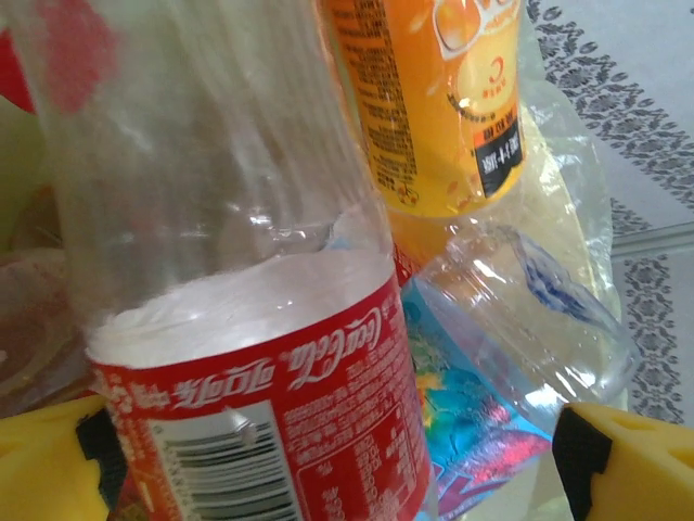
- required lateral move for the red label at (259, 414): Left
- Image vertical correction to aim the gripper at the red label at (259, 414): Up
